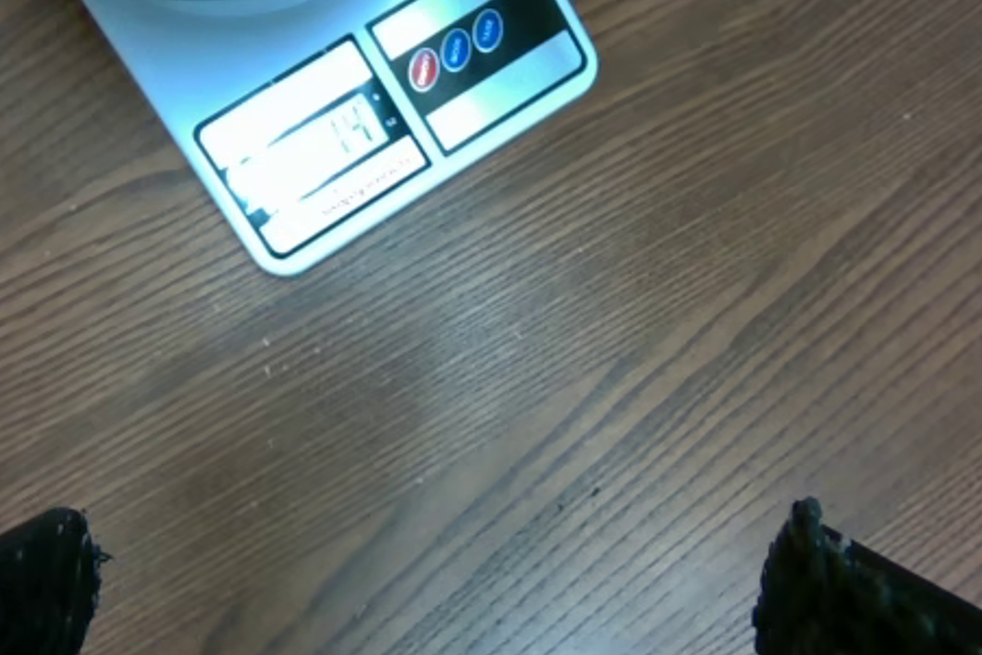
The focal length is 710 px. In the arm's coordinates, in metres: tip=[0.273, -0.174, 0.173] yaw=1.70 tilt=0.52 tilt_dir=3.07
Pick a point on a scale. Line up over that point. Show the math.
Scale: pixel (336, 85)
Going straight down, the gripper lands at: (385, 410)
Error right in the picture: about -0.021 m
Error up in the picture: about 0.120 m
Picture right, in the arm's axes = (cos(yaw), sin(yaw)) = (cos(1.70), sin(1.70)) = (-0.129, 0.992)
Picture up, in the arm's axes = (-sin(yaw), cos(yaw)) = (-0.992, -0.129)
Move = error right * picture right + error up * picture up = -0.021 * (-0.129, 0.992) + 0.120 * (-0.992, -0.129) = (-0.116, -0.036) m
Target = tip + move = (0.273, -0.174) + (-0.116, -0.036) = (0.157, -0.210) m
Length of the move = sqrt((-0.116)^2 + (-0.036)^2) = 0.121 m
Lined up before moving (within 0.02 m)? 0.121 >= 0.02, so no
